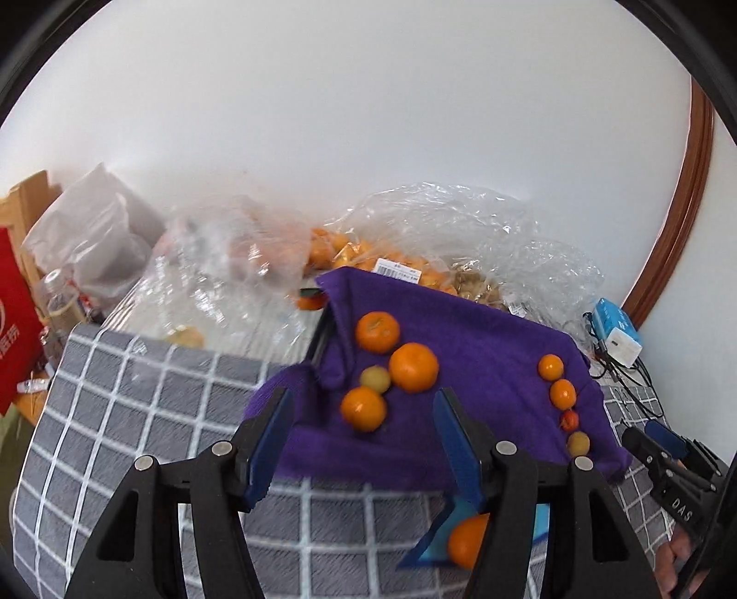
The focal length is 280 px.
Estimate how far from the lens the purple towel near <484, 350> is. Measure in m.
It's roughly 0.305 metres from the lens.
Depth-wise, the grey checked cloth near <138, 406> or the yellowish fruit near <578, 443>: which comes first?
The grey checked cloth is the nearer one.
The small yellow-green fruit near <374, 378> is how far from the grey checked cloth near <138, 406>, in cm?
Close to 19.5 centimetres.
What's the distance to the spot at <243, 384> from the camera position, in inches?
It's about 8.2 inches away.
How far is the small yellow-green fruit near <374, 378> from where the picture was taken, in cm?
The camera is 22.1 centimetres from the small yellow-green fruit near <374, 378>.
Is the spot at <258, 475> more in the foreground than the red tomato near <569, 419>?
yes
